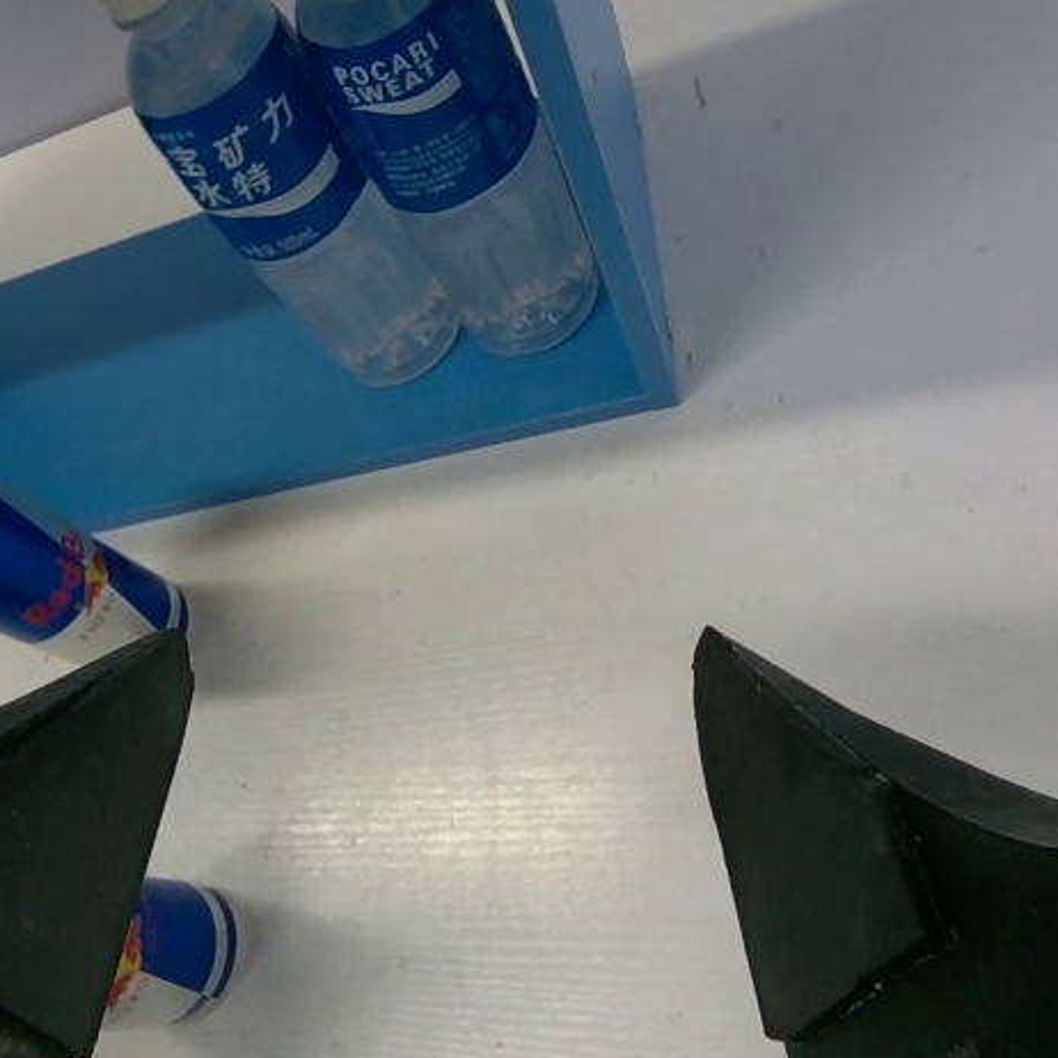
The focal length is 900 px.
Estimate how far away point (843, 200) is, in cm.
39.0
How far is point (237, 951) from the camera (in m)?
0.354
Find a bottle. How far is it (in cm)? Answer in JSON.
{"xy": [225, 101], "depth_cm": 28.9}
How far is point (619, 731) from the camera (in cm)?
33.4
